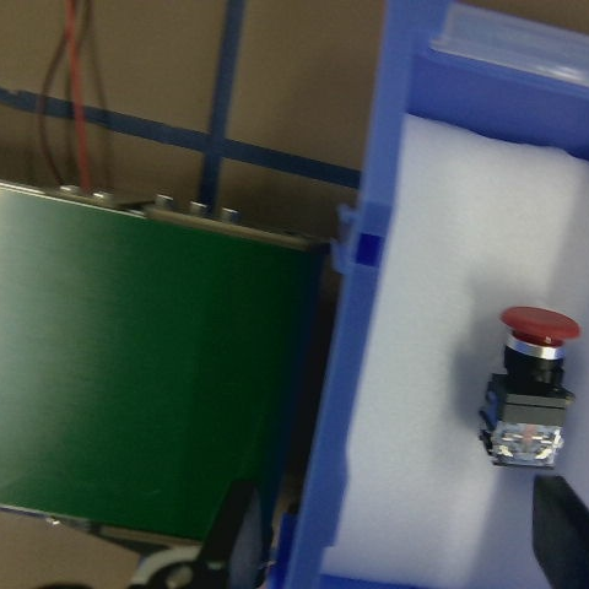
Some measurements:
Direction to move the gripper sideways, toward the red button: right.
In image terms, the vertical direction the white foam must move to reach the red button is down.
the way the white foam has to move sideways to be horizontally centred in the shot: left.
